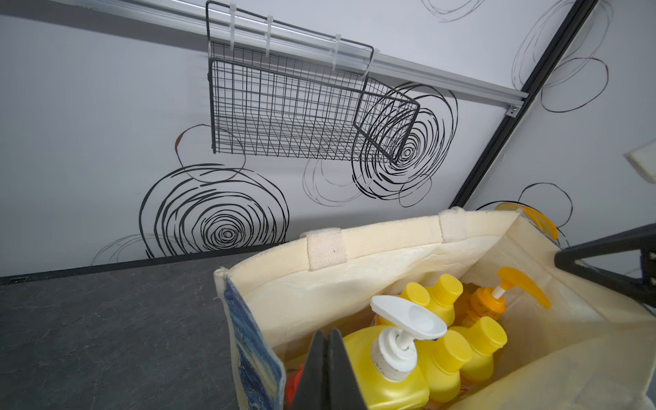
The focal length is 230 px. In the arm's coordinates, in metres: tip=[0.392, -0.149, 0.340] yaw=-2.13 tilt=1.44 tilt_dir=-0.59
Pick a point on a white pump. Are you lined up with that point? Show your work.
White pump: pixel (395, 352)
Where the gripper would land if lowered straight down: below the picture
Error right in the picture: about 0.078 m
Error up in the picture: about 0.041 m
Picture right, in the arm's axes = (cos(yaw), sin(yaw)) = (cos(-2.13), sin(-2.13)) = (-0.531, -0.848)
Picture up, in the arm's axes = (-sin(yaw), cos(yaw)) = (0.848, -0.531)
Move = error right * picture right + error up * picture up = 0.078 * (-0.531, -0.848) + 0.041 * (0.848, -0.531) = (-0.007, -0.088) m
Goal = tip + move = (0.392, -0.149) + (-0.007, -0.088) = (0.385, -0.237) m
Length of the move = sqrt((-0.007)^2 + (-0.088)^2) = 0.088 m
Lined up (within 0.02 m)? 0.088 >= 0.02, so no
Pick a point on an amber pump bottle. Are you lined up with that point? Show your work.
Amber pump bottle: pixel (486, 305)
Where the gripper would land if lowered straight down: below the picture
Error right in the picture: about 0.233 m
Error up in the picture: about 0.122 m
Picture right, in the arm's axes = (cos(yaw), sin(yaw)) = (cos(-2.13), sin(-2.13)) = (-0.531, -0.848)
Picture up, in the arm's axes = (-sin(yaw), cos(yaw)) = (0.848, -0.531)
Move = error right * picture right + error up * picture up = 0.233 * (-0.531, -0.848) + 0.122 * (0.848, -0.531) = (-0.020, -0.262) m
Goal = tip + move = (0.392, -0.149) + (-0.020, -0.262) = (0.372, -0.411) m
Length of the move = sqrt((-0.020)^2 + (-0.262)^2) = 0.263 m
Lined up (within 0.02 m)? 0.263 >= 0.02, so no
